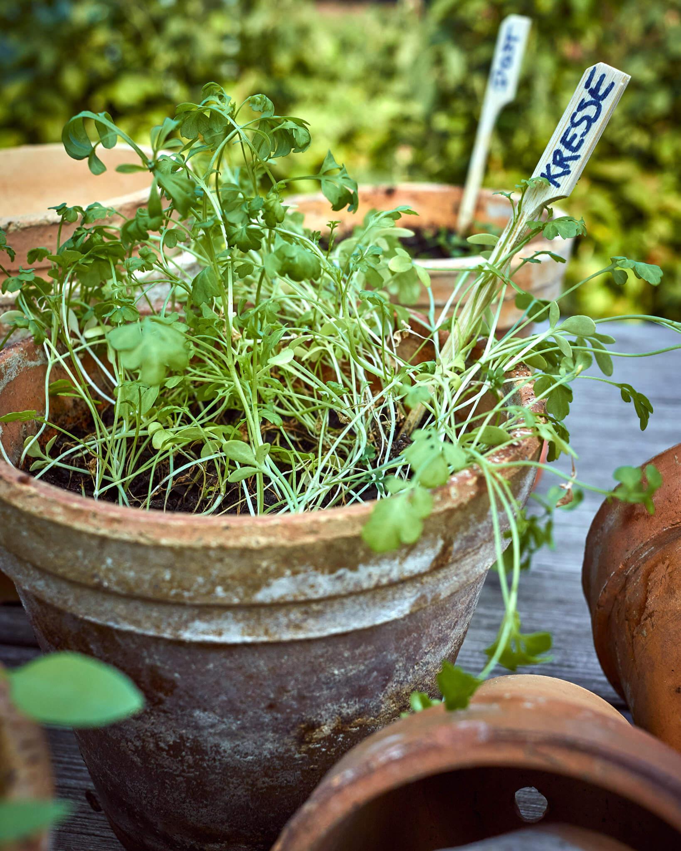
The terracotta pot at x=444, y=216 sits 56 cm from the camera.
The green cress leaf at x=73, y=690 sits 21 cm from the camera.
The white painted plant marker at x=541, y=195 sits 31 cm from the camera.
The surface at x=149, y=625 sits 27 cm from the camera.
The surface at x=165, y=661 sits 27 cm from the camera.
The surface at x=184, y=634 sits 27 cm from the camera.
